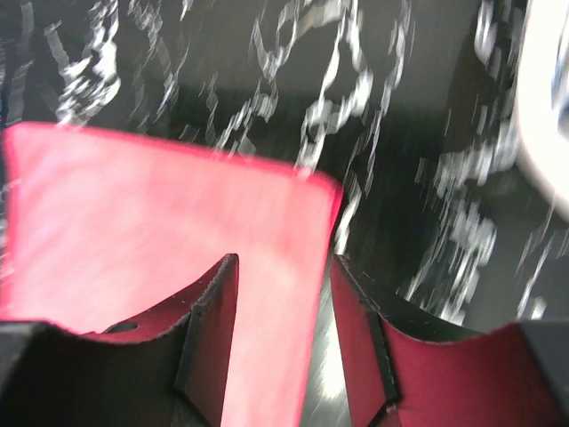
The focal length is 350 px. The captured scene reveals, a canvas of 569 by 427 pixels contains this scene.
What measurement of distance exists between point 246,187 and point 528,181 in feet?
0.665

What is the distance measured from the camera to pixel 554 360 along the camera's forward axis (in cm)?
3.2

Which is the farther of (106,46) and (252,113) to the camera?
(106,46)

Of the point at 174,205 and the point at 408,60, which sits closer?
the point at 408,60

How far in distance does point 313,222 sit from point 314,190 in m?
0.025

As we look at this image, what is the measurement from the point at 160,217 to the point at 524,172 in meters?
0.282

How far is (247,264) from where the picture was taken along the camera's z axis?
0.943ft

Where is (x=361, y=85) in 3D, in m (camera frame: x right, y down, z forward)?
(0.054, -0.096, 0.254)

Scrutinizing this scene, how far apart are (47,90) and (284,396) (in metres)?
0.347

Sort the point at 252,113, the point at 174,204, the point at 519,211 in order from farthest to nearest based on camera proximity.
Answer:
the point at 174,204 → the point at 252,113 → the point at 519,211

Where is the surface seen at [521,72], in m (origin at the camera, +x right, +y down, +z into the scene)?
(0.107, -0.066, 0.158)

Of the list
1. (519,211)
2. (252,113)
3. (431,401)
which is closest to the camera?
(431,401)

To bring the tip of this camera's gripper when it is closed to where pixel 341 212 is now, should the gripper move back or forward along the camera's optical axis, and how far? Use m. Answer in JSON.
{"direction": "forward", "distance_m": 0.117}

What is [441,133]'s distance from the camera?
245mm

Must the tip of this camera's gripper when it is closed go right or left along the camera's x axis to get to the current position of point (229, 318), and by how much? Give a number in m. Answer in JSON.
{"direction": "left", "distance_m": 0.019}

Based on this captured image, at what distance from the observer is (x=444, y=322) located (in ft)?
0.259

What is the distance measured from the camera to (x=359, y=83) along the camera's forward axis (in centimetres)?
25.4

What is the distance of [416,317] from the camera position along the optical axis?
0.081 meters

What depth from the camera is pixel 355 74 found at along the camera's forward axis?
0.255m

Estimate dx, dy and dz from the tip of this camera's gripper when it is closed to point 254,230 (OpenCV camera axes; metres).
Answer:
(-0.025, -0.008, 0.134)

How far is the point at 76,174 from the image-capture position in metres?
0.319

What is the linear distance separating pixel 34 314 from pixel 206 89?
0.929ft

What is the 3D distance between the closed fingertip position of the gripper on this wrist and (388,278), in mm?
140

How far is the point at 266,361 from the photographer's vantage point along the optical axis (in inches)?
11.49

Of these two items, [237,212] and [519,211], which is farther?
[237,212]

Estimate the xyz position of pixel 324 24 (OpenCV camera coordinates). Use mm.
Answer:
(27, -143, 256)

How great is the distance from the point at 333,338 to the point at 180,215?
0.162 m
